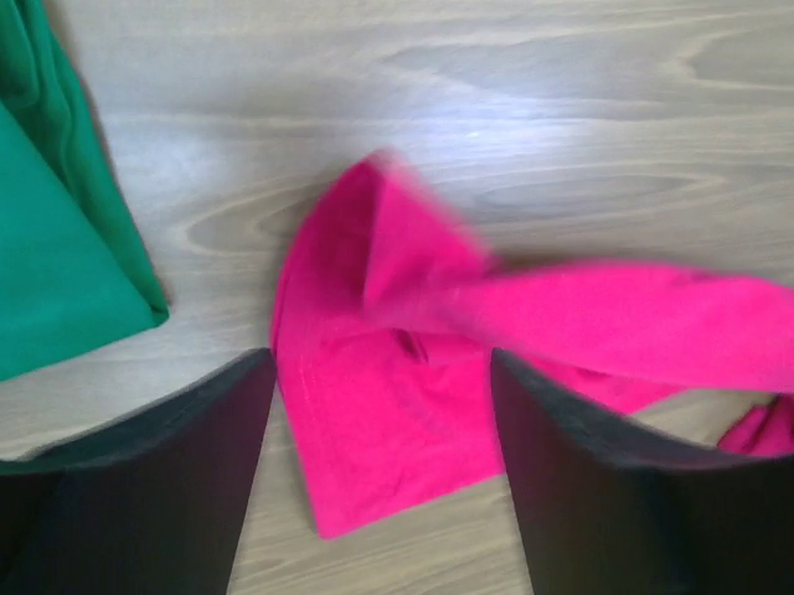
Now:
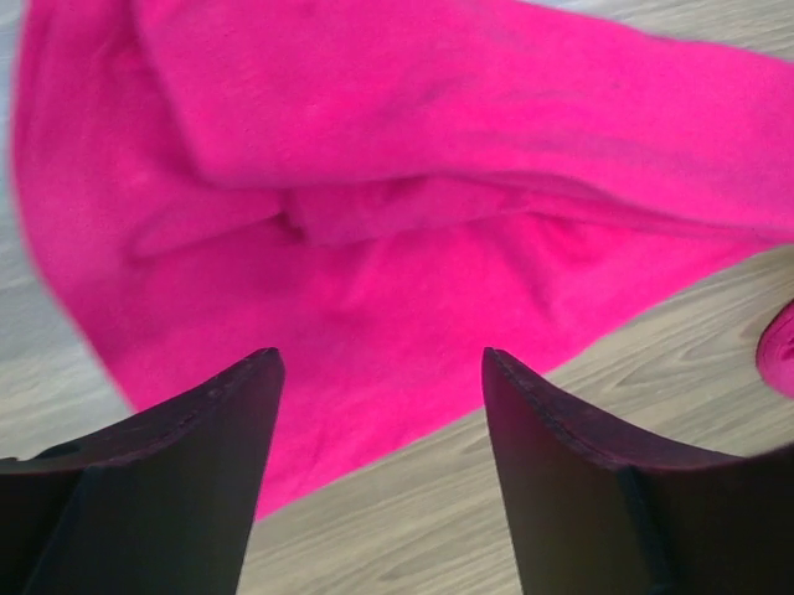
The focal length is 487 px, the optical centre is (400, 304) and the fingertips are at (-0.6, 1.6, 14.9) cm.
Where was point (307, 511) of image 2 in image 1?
[378, 532]
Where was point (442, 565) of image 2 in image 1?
[463, 593]
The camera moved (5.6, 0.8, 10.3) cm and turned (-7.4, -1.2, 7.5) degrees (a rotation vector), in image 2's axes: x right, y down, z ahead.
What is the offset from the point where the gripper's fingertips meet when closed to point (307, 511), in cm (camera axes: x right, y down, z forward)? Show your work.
In image 1: (378, 532)
Lens distortion: small
Without the rotation = (378, 532) rotated by (7.4, 1.2, -7.5) degrees = (414, 460)
Parallax in x = 414 - 307 = 107 px
Pixels from centre = 414 - 400 = 14 px
Depth = (focal length × move right - pixels from centre × move ahead) / parallax = (487 × 5.6 - 14 × 10.3) / 107 = (2727.2 - 144.2) / 107 = 2583 / 107 = 24.1 cm
Right of the camera = (x - centre x) × depth / focal length = (307 - 400) × 24.1 / 487 = -4.6 cm
Down from the camera = (y - centre y) × depth / focal length = (511 - 304) × 24.1 / 487 = 10.2 cm
From the fingertips = (right, down, depth) - fingertips = (-4.6, 10.2, 24.1) - (-0.6, 1.6, 14.9) = (-4.0, 8.6, 9.2) cm
Between the fingers? no
